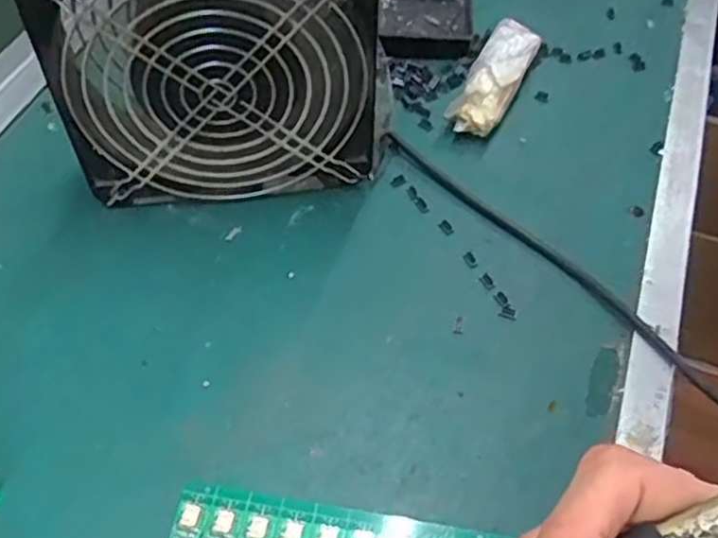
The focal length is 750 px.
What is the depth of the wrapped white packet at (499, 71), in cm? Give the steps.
Opposite edges: (521, 24), (459, 134)
Physical span ≈ 7.5 cm
Span in the image = √((521 − 459)² + (134 − 24)²) = 126 px
Depth = focal length × physical span / span in the image = 750 × 7.5 / 126 = 44.6 cm
